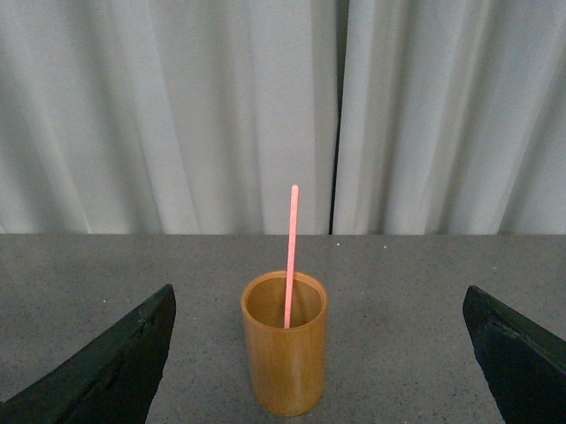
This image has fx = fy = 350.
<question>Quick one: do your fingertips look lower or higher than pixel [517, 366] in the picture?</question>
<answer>The fingertips are higher in the picture.</answer>
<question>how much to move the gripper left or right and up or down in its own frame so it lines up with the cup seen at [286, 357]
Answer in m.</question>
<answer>To line the gripper up with the cup seen at [286, 357] in its own frame, it should move 0.006 m to the left and 0.190 m down.</answer>
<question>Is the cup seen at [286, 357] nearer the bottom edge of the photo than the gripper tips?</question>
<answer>Yes.</answer>
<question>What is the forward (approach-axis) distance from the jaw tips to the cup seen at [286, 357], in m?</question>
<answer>Ignoring sideways offset, the cup seen at [286, 357] is ahead of the fingertips along the approach axis by 0.128 m.</answer>
